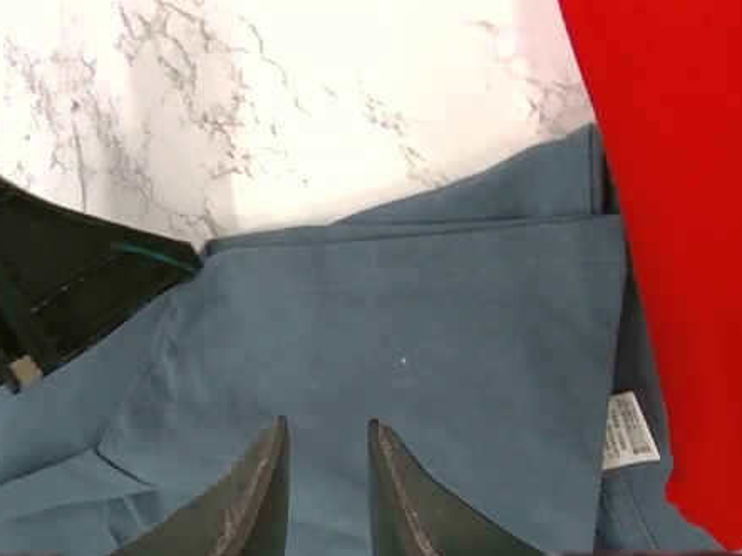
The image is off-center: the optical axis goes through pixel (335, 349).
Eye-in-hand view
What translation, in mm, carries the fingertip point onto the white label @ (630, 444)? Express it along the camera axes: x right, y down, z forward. (113, 15, 96)
